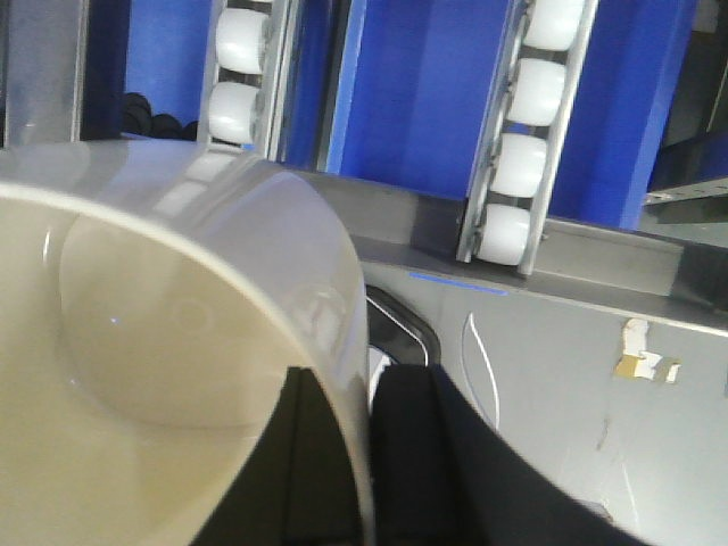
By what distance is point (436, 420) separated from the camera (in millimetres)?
91

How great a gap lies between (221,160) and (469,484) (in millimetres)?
93

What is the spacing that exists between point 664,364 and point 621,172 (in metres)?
0.56

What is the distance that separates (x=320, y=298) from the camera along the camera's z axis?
107 mm

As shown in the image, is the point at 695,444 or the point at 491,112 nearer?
the point at 491,112

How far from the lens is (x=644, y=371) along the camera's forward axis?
1038mm

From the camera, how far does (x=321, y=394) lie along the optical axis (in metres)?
0.10

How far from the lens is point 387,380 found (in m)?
0.11

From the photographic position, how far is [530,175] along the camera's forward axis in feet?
0.92

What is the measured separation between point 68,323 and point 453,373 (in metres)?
0.98

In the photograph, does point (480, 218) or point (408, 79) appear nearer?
point (480, 218)

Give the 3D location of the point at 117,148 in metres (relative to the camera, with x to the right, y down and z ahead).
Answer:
(-0.054, -0.023, 0.124)

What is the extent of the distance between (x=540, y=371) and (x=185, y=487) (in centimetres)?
94.0

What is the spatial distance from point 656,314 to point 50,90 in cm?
31.7

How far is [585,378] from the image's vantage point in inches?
40.46

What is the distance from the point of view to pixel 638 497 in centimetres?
100.4

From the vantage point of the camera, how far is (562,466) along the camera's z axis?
104.1 centimetres

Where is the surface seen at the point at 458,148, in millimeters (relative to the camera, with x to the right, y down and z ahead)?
(125, -134, 721)

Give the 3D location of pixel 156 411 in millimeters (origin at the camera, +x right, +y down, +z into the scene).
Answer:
(-62, 48, 170)

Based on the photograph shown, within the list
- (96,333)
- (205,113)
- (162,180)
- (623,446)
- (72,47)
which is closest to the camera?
(162,180)

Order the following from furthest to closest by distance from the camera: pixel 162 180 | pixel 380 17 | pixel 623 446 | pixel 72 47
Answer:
pixel 623 446 → pixel 380 17 → pixel 72 47 → pixel 162 180

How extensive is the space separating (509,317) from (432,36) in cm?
55.3

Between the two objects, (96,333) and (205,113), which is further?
(205,113)
